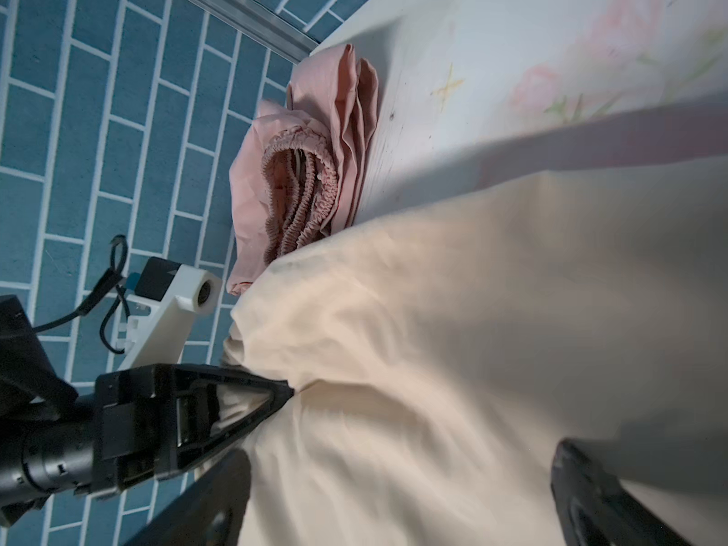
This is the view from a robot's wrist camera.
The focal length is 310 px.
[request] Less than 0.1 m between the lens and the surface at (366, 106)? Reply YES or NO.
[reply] NO
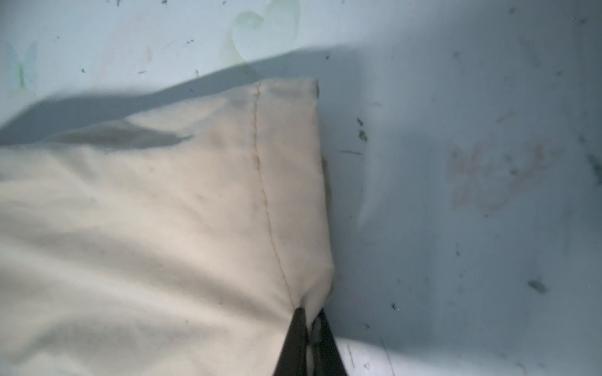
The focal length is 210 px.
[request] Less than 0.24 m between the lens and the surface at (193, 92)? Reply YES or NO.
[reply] YES
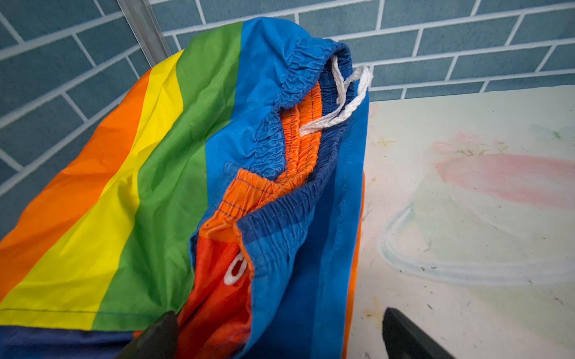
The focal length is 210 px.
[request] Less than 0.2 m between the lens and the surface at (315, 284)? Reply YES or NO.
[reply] YES
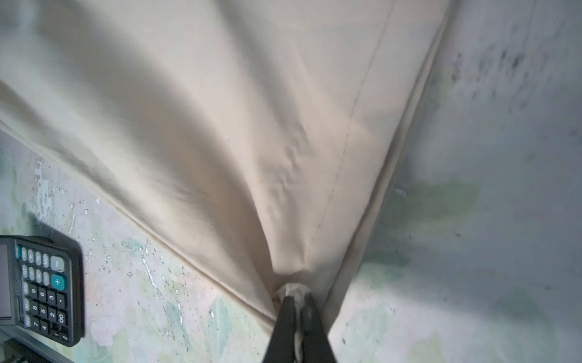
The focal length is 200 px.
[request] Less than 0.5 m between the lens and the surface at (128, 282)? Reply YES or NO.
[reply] YES
